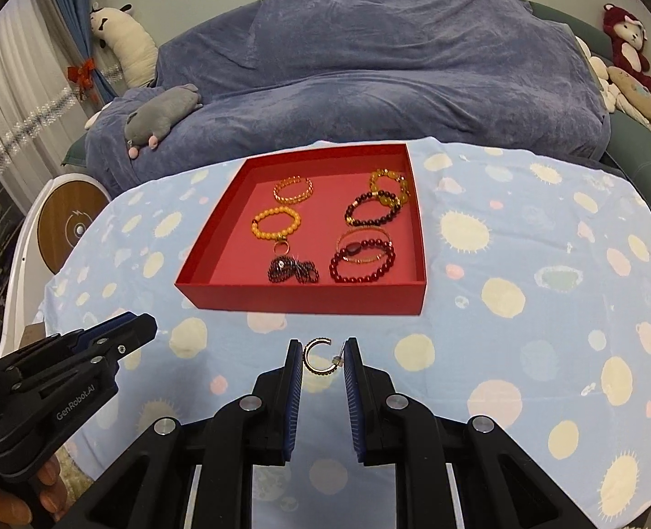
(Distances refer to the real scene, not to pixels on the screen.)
- How distant is pixel (454, 294) from pixel (373, 83)? Reply in plain English.
- It's about 87.7 centimetres.
- What's the straight distance from pixel (198, 339) over to pixel (514, 187)? Reply in plain English.
- About 45.2 centimetres, straight-line.
- I want to know how far pixel (454, 294) is from the camera. Reply in plain English.
- Pixel (454, 294) sits about 24.8 centimetres away.
